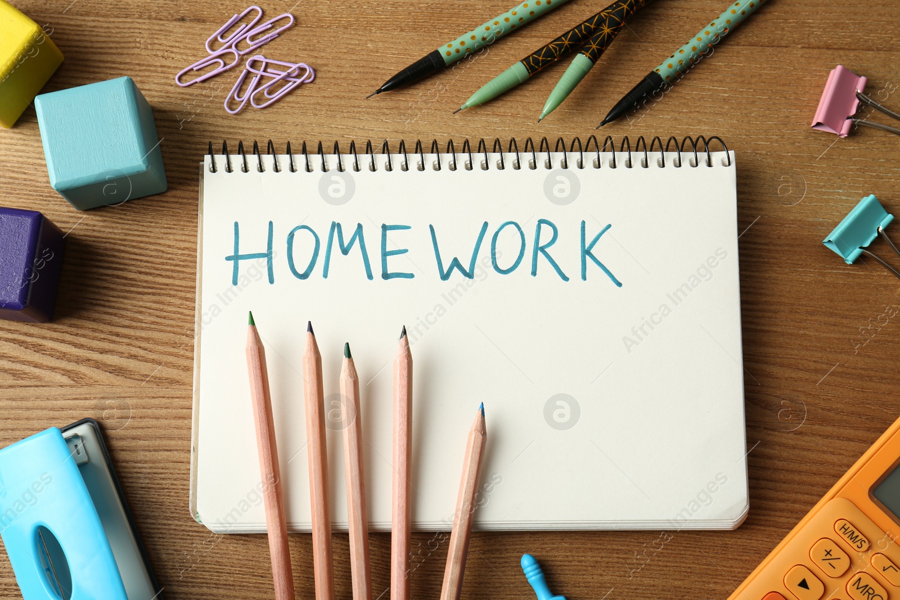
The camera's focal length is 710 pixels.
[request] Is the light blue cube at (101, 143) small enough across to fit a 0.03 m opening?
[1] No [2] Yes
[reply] 1
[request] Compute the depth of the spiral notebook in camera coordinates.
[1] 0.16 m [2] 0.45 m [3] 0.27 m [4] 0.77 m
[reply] 3
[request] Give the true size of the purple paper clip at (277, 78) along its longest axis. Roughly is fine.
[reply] 0.03 m.
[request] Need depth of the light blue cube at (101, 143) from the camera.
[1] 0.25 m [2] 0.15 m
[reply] 1
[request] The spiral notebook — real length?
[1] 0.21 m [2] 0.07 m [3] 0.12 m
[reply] 1
